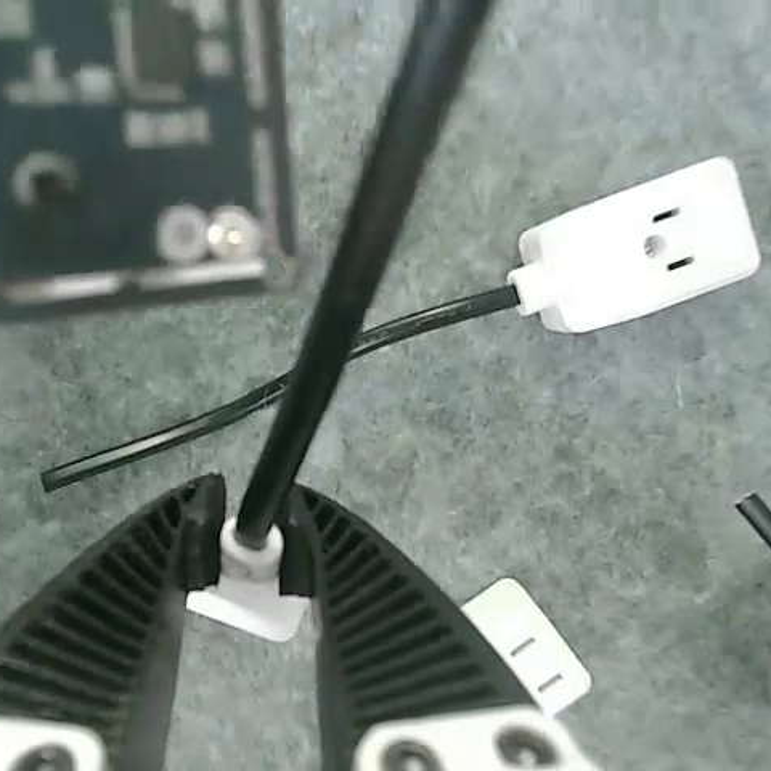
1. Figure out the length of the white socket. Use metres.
0.057 metres.
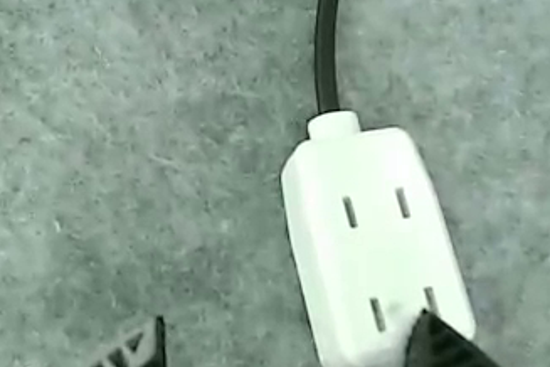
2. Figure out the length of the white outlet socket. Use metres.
0.054 metres.
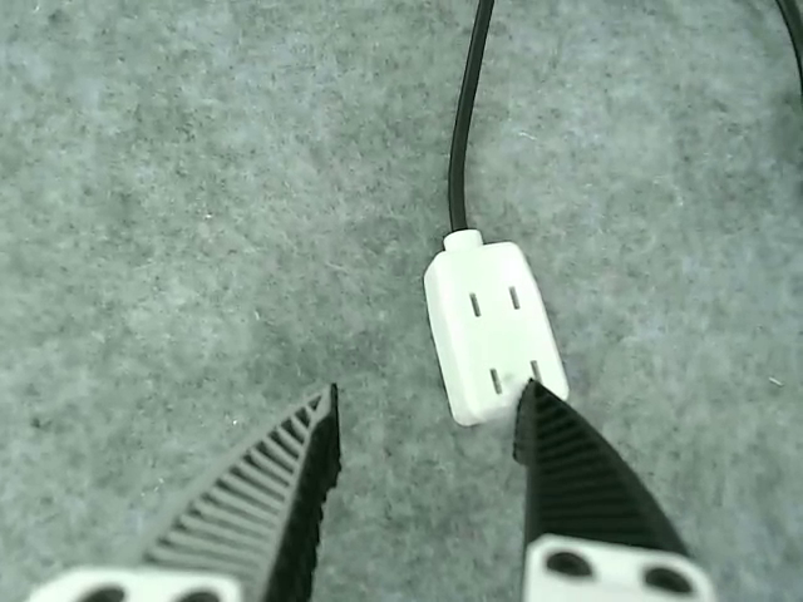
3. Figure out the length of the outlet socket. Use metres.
0.055 metres.
